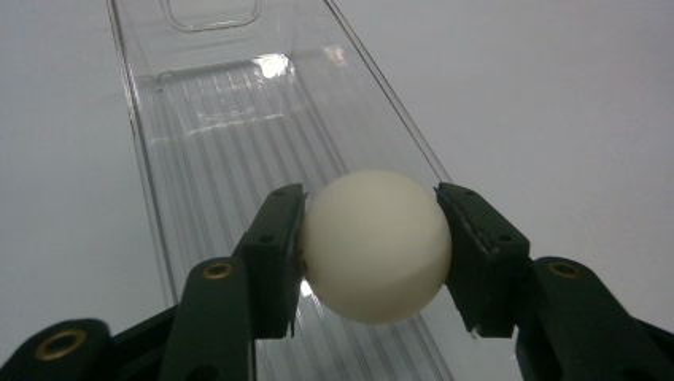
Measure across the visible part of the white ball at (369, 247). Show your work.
True span ≈ 3.7 cm
Edges: (301, 247), (450, 247)
Apparent span = 450 − 301 = 149 px
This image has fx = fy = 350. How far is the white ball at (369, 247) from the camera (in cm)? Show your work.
Depth = focal length × true span / apparent span = 350 × 3.7 / 149 = 8.7 cm
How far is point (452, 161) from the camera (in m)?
0.229
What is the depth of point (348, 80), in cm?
25.3
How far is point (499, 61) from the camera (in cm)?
29.0
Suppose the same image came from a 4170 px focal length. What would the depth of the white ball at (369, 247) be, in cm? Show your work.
Depth = focal length × true span / apparent span = 4170 × 3.7 / 149 = 103.6 cm
